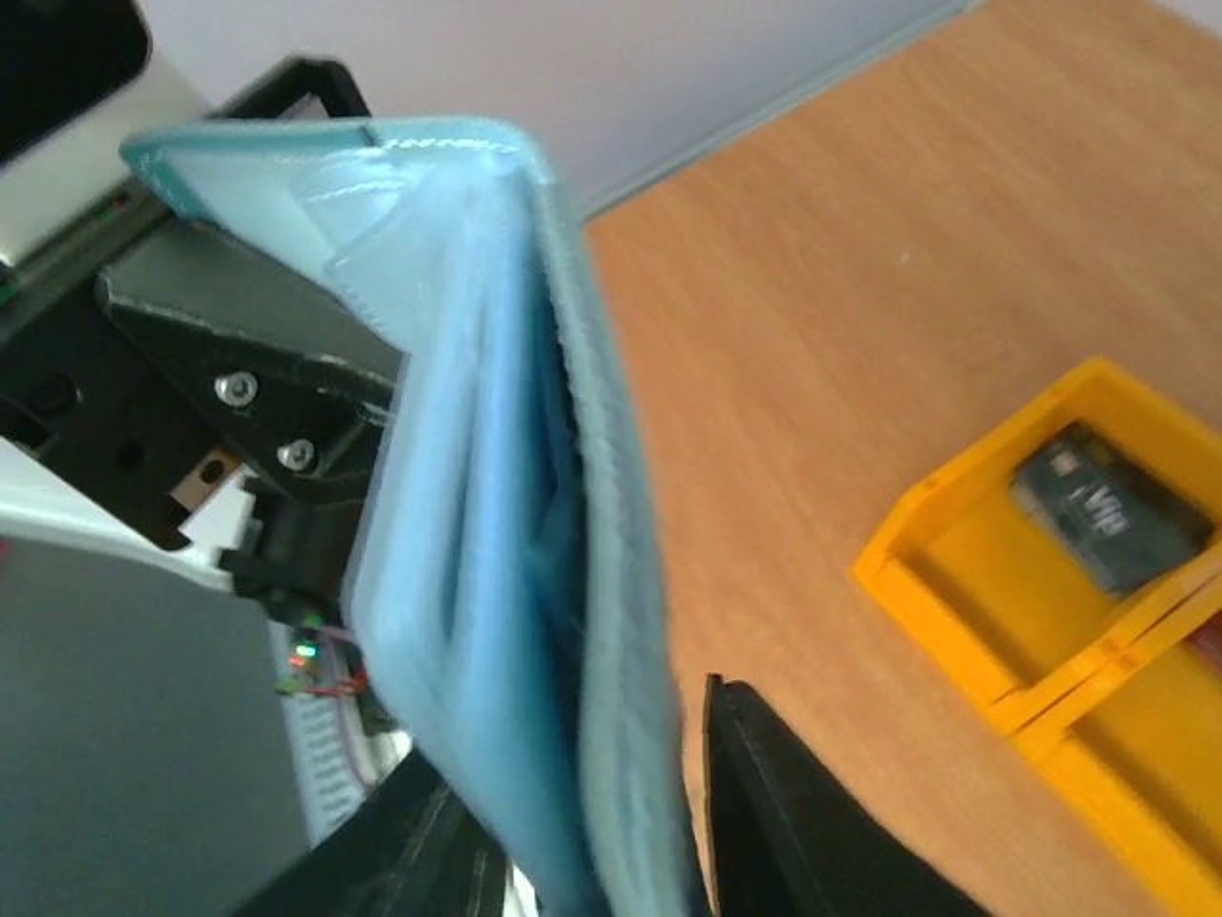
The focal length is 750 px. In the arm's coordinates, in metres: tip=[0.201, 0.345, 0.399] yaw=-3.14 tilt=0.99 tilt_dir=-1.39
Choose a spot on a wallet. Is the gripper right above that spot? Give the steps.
Wallet: pixel (506, 600)
Spot straight below the gripper: (610, 719)
Gap right in the picture ≈ 0.001 m
Gap up in the picture ≈ 0.003 m
Picture right, in the arm's axes = (cos(yaw), sin(yaw)) = (cos(-3.14), sin(-3.14)) = (-1.000, -0.002)
Picture up, in the arm's axes = (-sin(yaw), cos(yaw)) = (0.002, -1.000)
Move = gap right * picture right + gap up * picture up = 0.001 * (-1.000, -0.002) + 0.003 * (0.002, -1.000) = (-0.001, -0.003) m
Target = tip + move = (0.201, 0.345) + (-0.001, -0.003) = (0.200, 0.342) m
Length of the move = sqrt((-0.001)^2 + (-0.003)^2) = 0.003 m
Lined up (within 0.02 m)? 0.003 < 0.02, so yes
